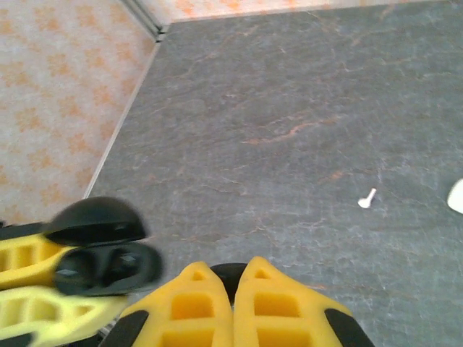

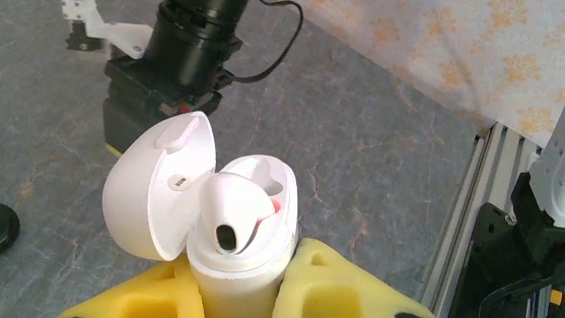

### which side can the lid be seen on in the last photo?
left

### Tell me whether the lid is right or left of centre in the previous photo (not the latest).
left

